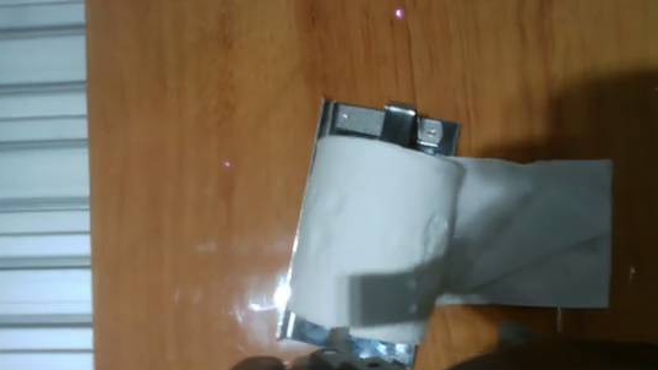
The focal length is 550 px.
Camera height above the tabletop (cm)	41.3
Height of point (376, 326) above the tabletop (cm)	10.9
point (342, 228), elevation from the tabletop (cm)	10.9
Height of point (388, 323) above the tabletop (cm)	10.7
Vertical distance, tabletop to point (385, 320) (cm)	10.8
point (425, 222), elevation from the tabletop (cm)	10.4
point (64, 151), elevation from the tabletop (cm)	0.0
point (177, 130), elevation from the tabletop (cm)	0.0
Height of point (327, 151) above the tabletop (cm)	9.3
